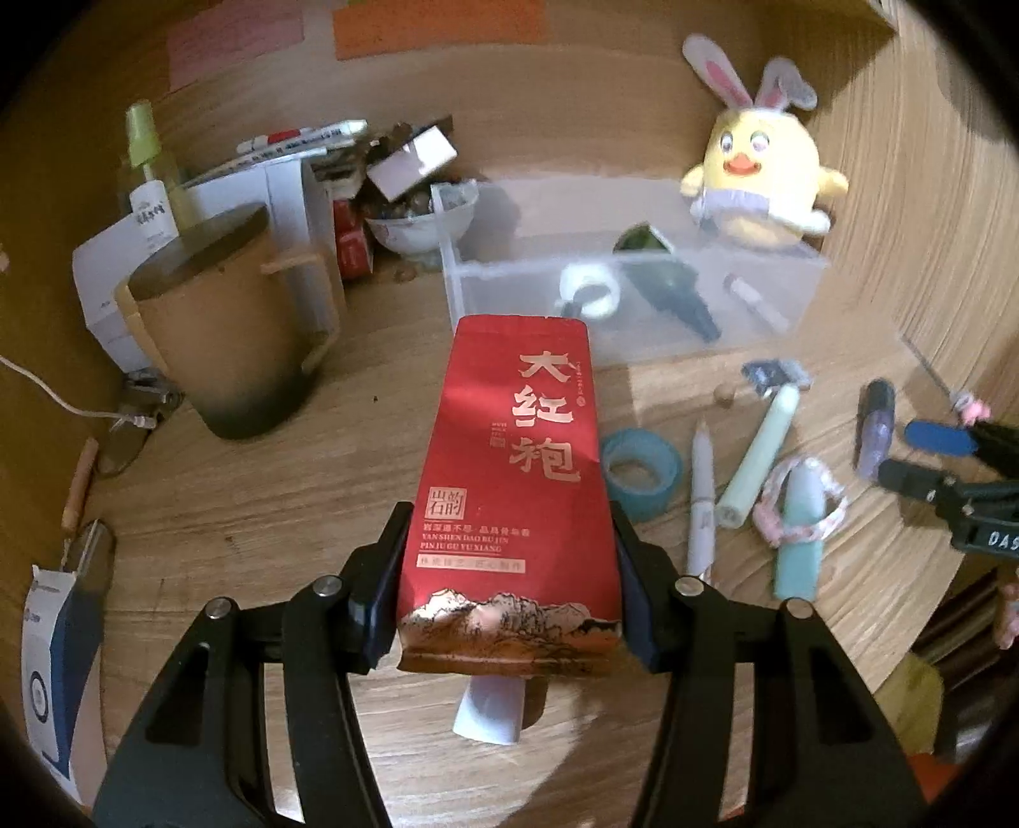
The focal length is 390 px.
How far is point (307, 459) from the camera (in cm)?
18.7
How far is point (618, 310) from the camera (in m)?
0.192
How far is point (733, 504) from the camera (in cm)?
14.5
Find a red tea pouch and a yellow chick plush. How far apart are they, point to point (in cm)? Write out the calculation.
Red tea pouch: at (511, 576), depth: about 8.6 cm
Yellow chick plush: at (758, 182), depth: about 29.4 cm
Offset in the image plane: about 38.1 cm
Depth offset = 29.4 - 8.6 = 20.8 cm
Total distance = sqrt(offset in the image plane^2 + depth offset^2) = sqrt(38.1^2 + 20.8^2) = 43.4 cm
